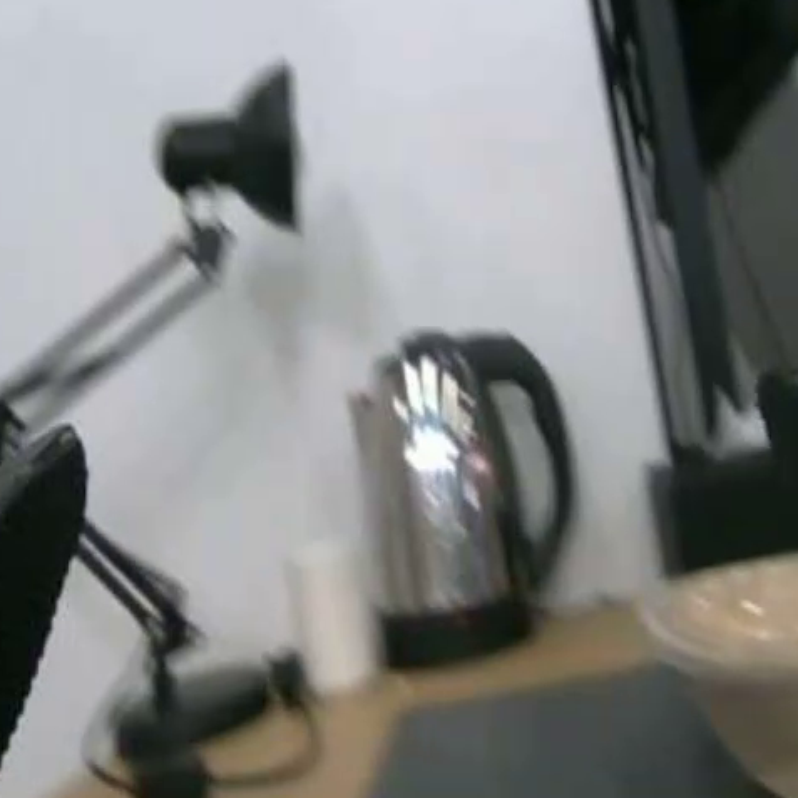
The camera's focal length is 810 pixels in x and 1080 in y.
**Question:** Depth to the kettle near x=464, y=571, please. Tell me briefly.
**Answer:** It's about 73.0 cm away.

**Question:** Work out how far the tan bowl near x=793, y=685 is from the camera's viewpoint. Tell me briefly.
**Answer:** It's 29.0 cm away.

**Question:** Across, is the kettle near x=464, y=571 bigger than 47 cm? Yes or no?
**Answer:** No

